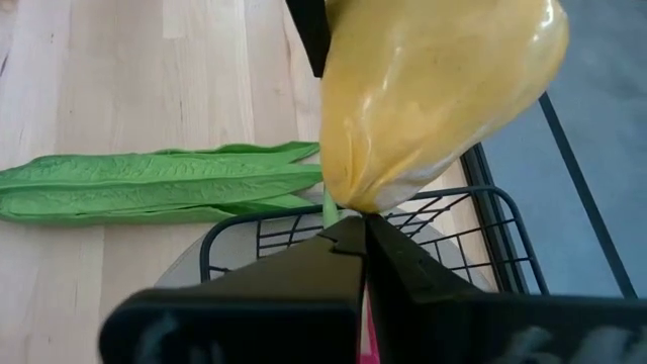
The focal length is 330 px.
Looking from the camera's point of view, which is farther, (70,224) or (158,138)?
(158,138)

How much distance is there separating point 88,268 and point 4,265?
6.3 cm

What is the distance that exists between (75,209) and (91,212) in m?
0.011

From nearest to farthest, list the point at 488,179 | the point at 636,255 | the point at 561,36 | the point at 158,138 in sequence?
the point at 561,36 → the point at 158,138 → the point at 488,179 → the point at 636,255

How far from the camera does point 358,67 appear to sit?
0.093m

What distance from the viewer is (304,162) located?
337mm

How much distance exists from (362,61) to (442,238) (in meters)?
0.293

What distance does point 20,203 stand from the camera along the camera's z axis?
0.247 m

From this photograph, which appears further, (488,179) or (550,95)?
(550,95)

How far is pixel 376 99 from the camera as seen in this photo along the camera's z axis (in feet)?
0.296

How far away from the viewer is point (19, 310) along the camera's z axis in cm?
26.1

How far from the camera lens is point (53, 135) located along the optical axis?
0.313 meters

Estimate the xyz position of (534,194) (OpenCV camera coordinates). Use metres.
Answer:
(0.920, 0.056, 1.413)

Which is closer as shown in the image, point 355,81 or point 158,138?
point 355,81

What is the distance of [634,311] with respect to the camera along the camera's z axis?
0.114 ft

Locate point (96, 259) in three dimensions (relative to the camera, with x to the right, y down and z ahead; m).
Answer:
(-0.200, 0.068, 0.284)

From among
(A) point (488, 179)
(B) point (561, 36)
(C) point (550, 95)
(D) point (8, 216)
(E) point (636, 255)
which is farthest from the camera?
(C) point (550, 95)

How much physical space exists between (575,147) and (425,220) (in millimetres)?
1665

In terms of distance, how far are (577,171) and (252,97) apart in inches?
67.59

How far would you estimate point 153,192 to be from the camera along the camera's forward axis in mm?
270

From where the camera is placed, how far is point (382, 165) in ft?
0.303

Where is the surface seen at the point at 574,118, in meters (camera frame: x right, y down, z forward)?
(1.282, -0.321, 1.647)

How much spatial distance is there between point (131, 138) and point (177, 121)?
0.047 metres
